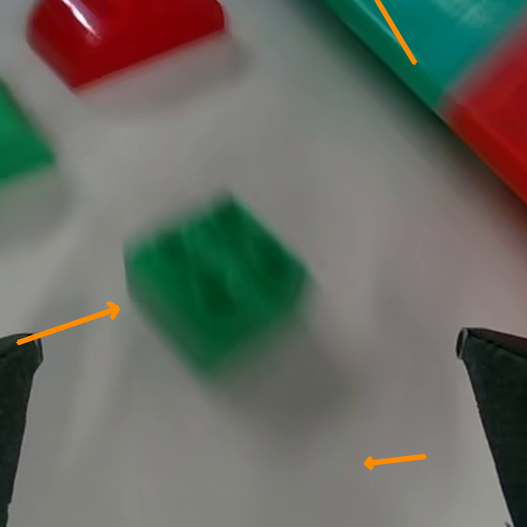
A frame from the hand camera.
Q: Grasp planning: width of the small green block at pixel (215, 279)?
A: 35 millimetres
